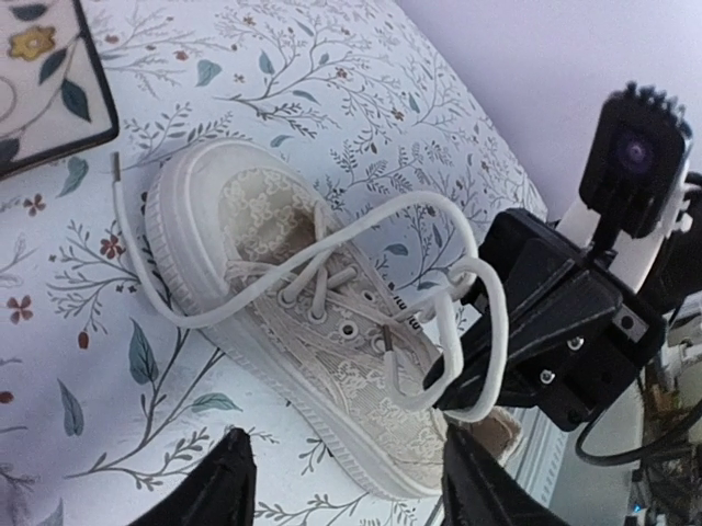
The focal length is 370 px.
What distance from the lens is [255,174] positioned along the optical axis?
176mm

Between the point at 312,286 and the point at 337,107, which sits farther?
the point at 337,107

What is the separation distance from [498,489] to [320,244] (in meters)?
0.13

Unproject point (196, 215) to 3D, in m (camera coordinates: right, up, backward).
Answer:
(-0.065, 0.018, -0.152)

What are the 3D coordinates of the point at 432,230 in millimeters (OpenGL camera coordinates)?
(78, 25, -338)

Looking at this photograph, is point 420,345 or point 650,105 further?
point 420,345

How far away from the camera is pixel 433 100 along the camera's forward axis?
0.45 metres

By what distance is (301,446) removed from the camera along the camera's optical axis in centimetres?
19.1

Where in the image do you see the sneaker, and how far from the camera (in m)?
(294, 320), 0.162 m

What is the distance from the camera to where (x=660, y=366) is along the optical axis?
0.91m

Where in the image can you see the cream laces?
[329,235]

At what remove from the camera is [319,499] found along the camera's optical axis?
18.3cm

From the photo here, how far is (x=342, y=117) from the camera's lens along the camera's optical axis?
31.8 cm

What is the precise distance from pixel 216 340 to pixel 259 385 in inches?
1.39

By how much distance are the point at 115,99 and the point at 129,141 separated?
0.117 ft

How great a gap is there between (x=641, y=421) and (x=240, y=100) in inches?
39.72

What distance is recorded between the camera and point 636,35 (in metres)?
0.39

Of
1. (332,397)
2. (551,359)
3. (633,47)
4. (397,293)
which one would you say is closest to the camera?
(551,359)

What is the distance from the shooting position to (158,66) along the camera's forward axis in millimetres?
218
